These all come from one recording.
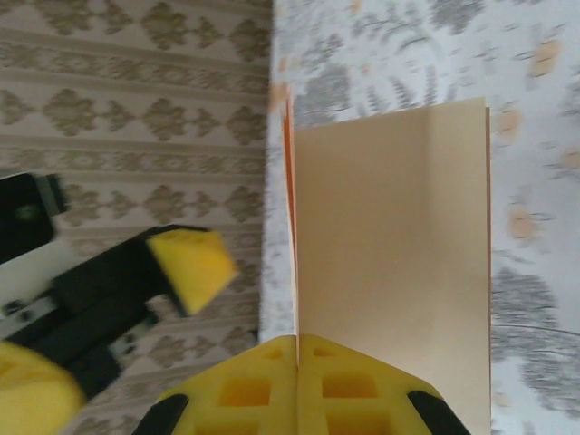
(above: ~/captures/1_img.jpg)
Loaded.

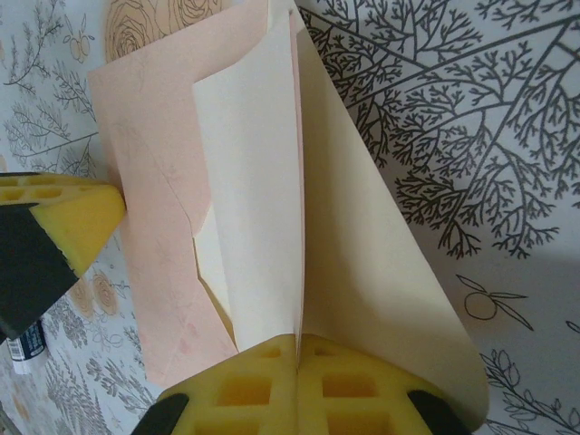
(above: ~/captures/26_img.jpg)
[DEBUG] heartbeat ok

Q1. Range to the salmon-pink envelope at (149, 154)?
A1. 14.5 cm

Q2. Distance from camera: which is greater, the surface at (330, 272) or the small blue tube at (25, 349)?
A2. The small blue tube at (25, 349)

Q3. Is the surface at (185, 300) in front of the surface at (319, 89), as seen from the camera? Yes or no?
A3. No

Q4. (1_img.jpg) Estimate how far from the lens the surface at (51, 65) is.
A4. 50.4 cm

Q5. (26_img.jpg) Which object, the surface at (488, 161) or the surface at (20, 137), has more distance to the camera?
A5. The surface at (20, 137)

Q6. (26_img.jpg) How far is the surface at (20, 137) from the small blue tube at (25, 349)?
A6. 19.2 cm

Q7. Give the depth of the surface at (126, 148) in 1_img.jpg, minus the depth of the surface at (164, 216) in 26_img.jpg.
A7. 41.5 cm

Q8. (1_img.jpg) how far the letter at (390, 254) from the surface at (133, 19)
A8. 58.5 cm

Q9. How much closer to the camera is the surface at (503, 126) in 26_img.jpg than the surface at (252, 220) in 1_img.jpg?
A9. 60.4 cm

